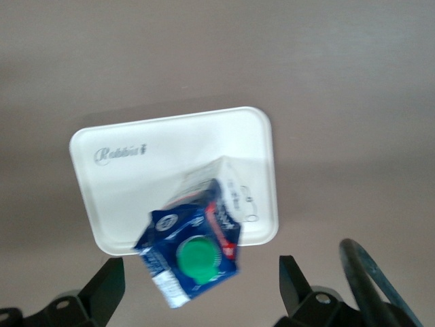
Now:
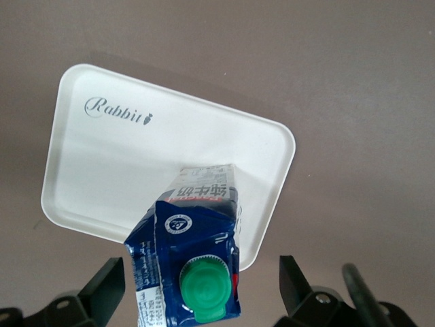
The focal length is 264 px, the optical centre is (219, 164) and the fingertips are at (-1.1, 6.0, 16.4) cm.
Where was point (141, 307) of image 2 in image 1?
[161, 287]
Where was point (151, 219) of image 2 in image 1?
[150, 226]
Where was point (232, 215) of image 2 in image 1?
[204, 202]
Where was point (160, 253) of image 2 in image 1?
[158, 246]
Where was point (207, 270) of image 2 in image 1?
[194, 247]
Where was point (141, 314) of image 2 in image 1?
[163, 292]
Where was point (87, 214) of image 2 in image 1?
[133, 239]
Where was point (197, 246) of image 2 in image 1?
[182, 233]
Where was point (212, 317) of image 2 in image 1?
[210, 278]
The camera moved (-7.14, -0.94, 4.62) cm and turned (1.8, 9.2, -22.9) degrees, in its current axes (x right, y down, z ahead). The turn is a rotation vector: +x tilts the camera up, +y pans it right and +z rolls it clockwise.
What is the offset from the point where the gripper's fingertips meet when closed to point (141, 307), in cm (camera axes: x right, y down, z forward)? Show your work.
Match in image 1: (161, 287)
Lens distortion: small
Without the rotation = (161, 287) rotated by (-1.8, -9.2, 22.9) degrees = (65, 262)
Parallax in x = 65 - 141 = -76 px
Pixels from centre = 65 - 219 = -154 px
Depth = (focal length * move right - pixels from centre * move ahead) / parallax = (264 * (-7.14) - (-154) * 4.62) / (-76) = (-1884.96 - (-711.48)) / (-76) = -1173.48 / (-76) = 15.4 cm
Right of the camera = (x - centre x) * depth / focal length = (141 - 219) * 15.4 / 264 = -4.5 cm
Down from the camera = (y - centre y) * depth / focal length = (307 - 164) * 15.4 / 264 = 8.3 cm
Offset = (right, down, depth) - fingertips = (-4.5, 8.3, 15.4) - (-1.1, 6.0, 16.4) = (-3.4, 2.3, -1.0) cm
Between the fingers? no
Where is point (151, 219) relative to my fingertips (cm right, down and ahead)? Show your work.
Match in image 1: (150, 226)
Lens distortion: small
Without the rotation = (150, 226) rotated by (-1.8, -9.2, 22.9) degrees = (80, 196)
Parallax in x = 80 - 151 = -71 px
Pixels from centre = 80 - 219 = -139 px
Depth = (focal length * move right - pixels from centre * move ahead) / parallax = (264 * (-7.14) - (-139) * 4.62) / (-71) = (-1884.96 - (-642.18)) / (-71) = -1242.78 / (-71) = 17.5 cm
Right of the camera = (x - centre x) * depth / focal length = (151 - 219) * 17.5 / 264 = -4.5 cm
Down from the camera = (y - centre y) * depth / focal length = (219 - 164) * 17.5 / 264 = 3.6 cm
Offset = (right, down, depth) - fingertips = (-4.5, 3.6, 17.5) - (-1.1, 6.0, 16.4) = (-3.4, -2.4, 1.1) cm
Between the fingers? no
